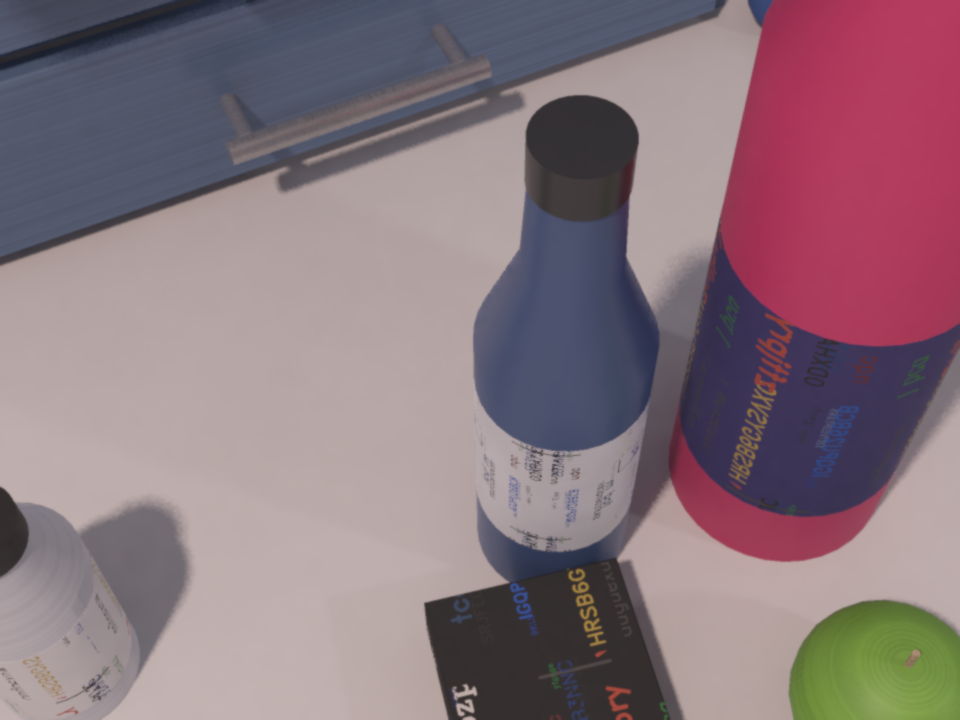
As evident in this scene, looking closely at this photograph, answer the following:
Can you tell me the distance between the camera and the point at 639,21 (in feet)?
2.222

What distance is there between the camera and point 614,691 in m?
0.480

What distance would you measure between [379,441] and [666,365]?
130 millimetres

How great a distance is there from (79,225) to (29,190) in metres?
0.035

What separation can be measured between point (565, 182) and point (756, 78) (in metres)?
0.069

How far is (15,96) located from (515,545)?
0.271 m

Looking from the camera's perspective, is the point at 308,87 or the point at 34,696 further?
the point at 308,87

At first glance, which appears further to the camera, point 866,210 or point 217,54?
point 217,54

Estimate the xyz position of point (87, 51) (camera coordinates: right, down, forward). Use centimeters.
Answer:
(-16.0, -12.5, 54.7)

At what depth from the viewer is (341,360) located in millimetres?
593

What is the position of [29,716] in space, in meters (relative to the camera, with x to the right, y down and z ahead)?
(-0.164, 0.130, 0.490)

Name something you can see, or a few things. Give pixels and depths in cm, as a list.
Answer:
- bottle [564,353]: 40.2 cm

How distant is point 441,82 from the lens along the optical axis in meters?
0.598

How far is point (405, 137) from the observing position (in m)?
0.665

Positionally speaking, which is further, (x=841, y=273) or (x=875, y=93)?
(x=841, y=273)

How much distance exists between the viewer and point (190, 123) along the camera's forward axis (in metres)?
0.599

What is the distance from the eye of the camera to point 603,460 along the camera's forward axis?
1.463 feet

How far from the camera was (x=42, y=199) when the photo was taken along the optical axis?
595mm
